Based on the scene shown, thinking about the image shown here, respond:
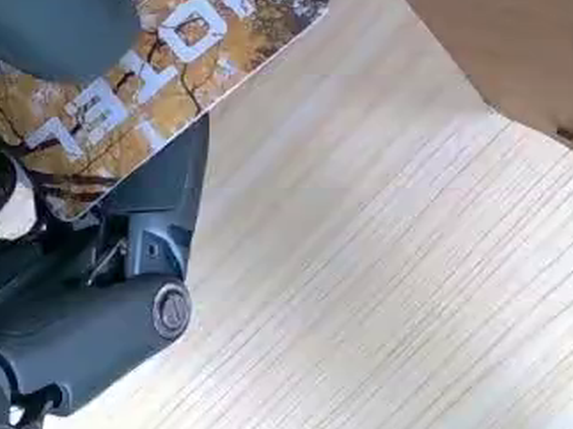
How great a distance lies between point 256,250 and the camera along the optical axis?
0.267 meters

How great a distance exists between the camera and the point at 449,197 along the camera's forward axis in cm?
29.4

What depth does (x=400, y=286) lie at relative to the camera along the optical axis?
0.299 meters

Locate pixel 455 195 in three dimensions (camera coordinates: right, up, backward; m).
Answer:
(0.058, 0.008, -0.294)

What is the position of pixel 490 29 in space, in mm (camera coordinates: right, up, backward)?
(55, 52, -224)

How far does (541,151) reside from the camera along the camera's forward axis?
30.5cm

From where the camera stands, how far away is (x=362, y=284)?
292 millimetres

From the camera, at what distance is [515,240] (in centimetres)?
31.4

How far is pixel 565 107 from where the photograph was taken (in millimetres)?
234

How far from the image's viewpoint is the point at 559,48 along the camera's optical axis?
202 mm

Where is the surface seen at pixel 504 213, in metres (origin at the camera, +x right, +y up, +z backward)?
(0.077, 0.001, -0.307)

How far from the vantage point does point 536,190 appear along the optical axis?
0.310 meters
